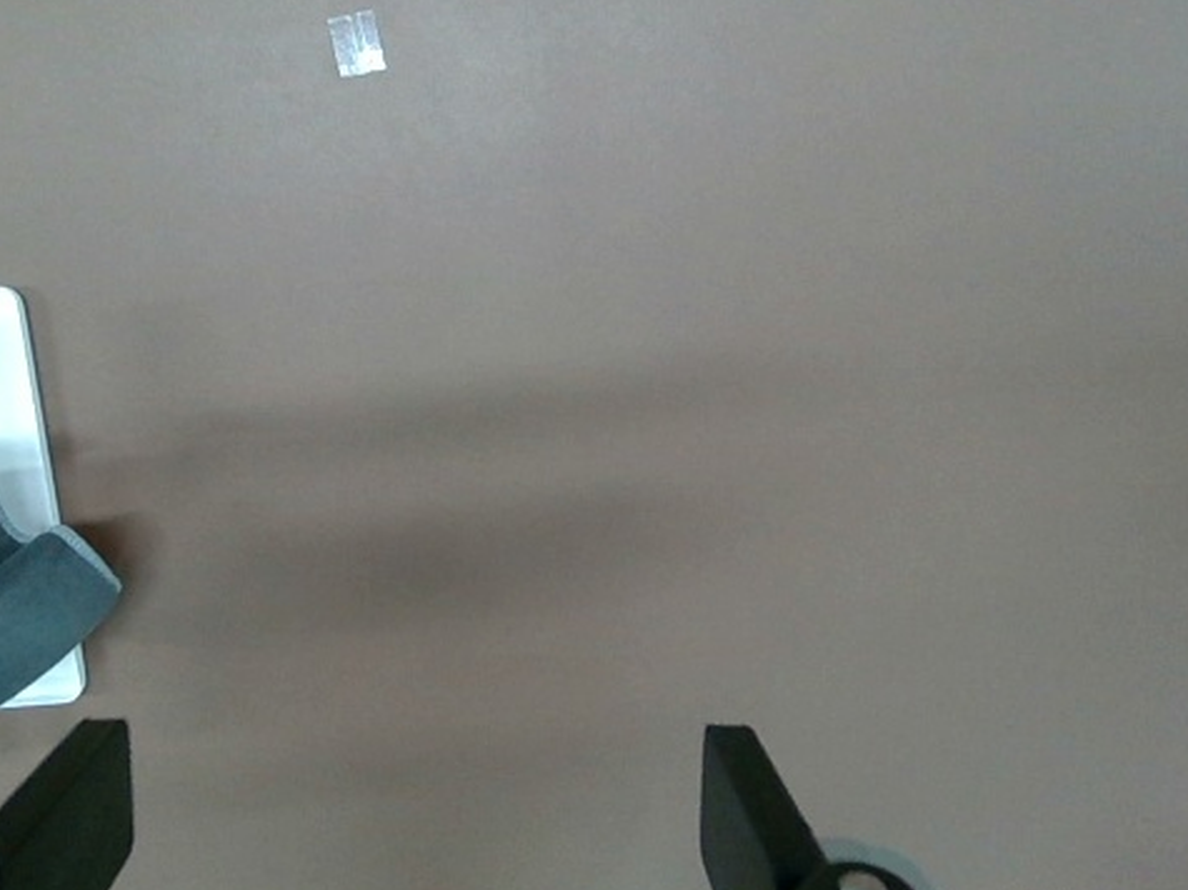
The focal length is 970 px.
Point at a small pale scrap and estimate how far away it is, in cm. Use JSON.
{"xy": [356, 38], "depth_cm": 50.4}
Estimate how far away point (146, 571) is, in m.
0.552
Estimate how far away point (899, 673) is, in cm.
57.4
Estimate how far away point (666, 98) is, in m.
0.513
